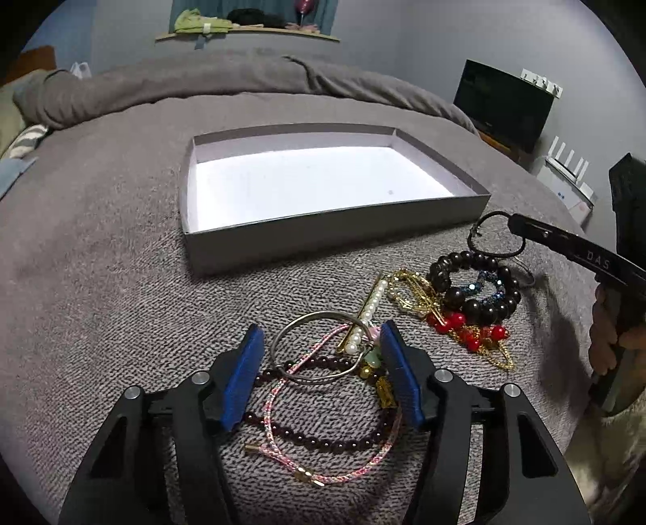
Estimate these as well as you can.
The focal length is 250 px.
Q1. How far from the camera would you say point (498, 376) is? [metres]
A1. Maybe 0.114 metres.

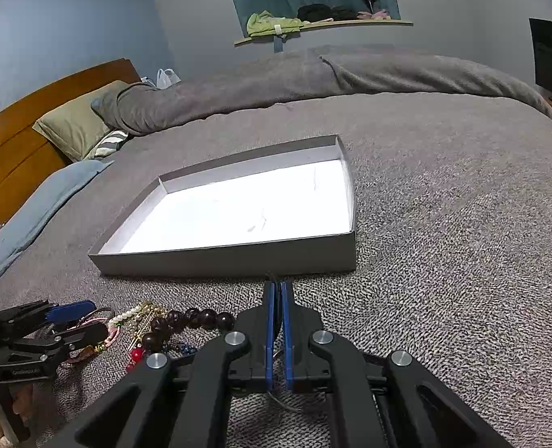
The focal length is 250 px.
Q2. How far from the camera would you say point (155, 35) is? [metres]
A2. Maybe 1.634 metres.

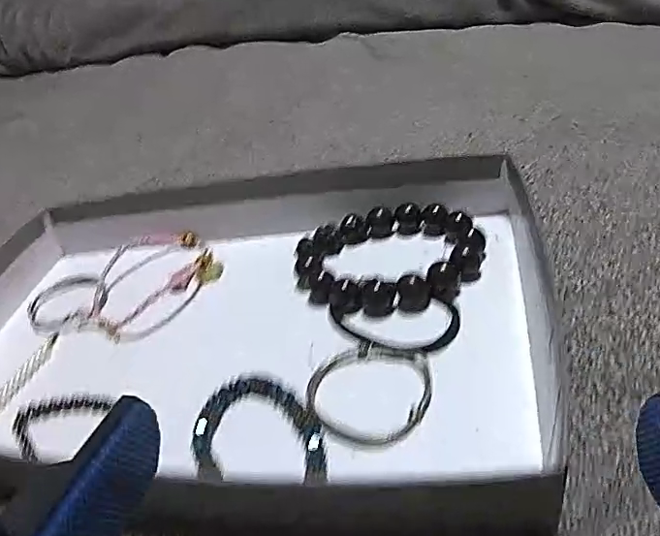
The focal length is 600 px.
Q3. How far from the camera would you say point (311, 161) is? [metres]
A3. Maybe 0.412 metres.

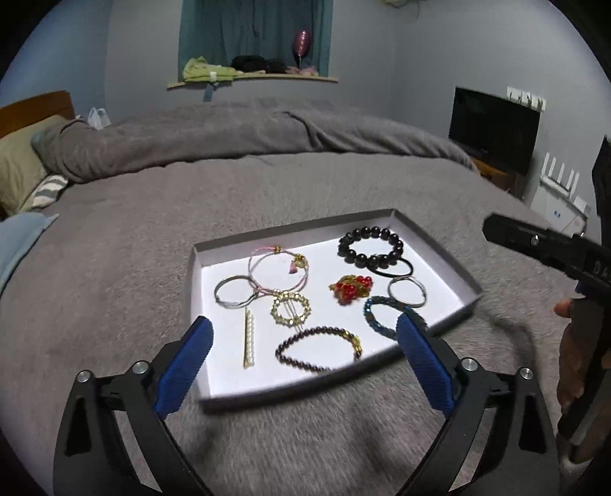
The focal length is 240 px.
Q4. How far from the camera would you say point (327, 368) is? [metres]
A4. Maybe 0.181 metres.

